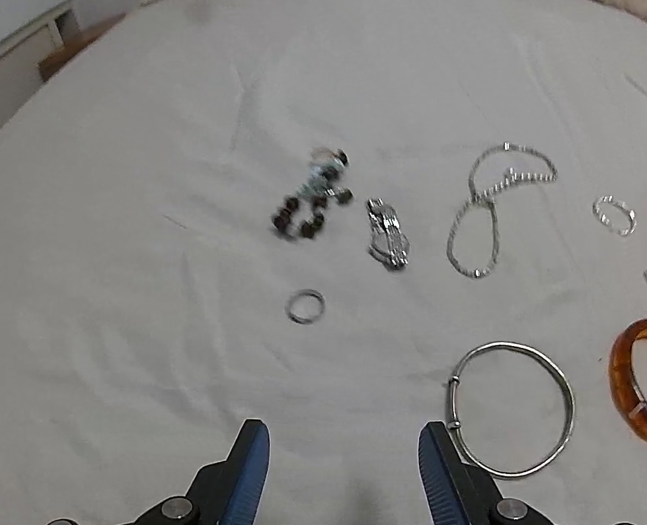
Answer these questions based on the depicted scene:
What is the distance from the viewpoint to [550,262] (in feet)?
0.717

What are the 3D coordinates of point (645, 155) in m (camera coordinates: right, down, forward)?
(0.308, -0.120, 0.296)

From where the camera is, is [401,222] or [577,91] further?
[577,91]

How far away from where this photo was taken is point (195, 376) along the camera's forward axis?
0.631ft

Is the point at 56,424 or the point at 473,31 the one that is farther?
the point at 473,31

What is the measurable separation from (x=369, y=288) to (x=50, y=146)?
45.4 centimetres

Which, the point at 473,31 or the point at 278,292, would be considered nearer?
the point at 278,292

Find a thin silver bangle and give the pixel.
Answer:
(505, 350)

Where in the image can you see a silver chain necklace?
(486, 206)

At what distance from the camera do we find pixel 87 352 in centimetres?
20.9

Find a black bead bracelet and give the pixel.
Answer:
(310, 201)

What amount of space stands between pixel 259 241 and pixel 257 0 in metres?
0.790

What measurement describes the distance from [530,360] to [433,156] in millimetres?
173

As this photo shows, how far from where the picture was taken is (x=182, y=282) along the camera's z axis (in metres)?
0.235

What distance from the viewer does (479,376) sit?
17.8 cm

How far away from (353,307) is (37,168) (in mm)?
421

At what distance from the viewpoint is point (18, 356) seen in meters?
0.213

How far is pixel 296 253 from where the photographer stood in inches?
9.41

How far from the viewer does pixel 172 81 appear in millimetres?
467

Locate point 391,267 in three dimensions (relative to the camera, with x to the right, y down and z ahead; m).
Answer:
(0.038, 0.002, 0.226)
